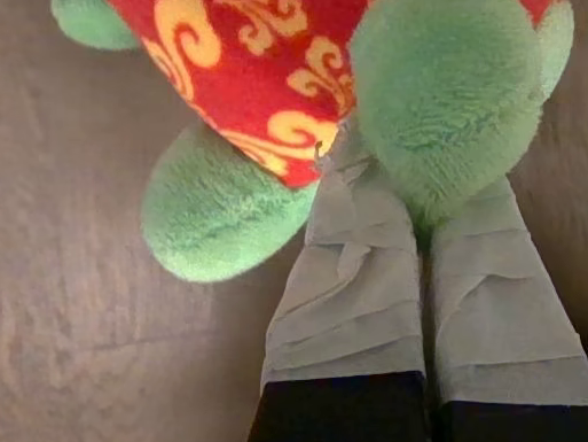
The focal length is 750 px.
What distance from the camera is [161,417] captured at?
75.4cm

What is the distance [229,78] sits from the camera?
125 millimetres

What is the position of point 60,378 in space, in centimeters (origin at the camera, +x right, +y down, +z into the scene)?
(-20.9, 13.8, 70.0)

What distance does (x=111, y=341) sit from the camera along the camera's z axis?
699 mm

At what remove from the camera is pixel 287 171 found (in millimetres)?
139

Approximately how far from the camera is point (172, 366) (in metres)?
0.731

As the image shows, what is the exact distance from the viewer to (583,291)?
848mm

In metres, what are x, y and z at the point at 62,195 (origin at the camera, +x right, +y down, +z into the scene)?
(-0.188, -0.022, 0.624)

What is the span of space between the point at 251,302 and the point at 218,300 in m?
0.033

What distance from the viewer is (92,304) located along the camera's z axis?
676 millimetres

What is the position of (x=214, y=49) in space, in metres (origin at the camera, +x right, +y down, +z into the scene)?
(-0.013, -0.028, 0.121)

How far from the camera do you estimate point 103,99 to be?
601mm

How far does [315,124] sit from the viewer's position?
0.124 meters
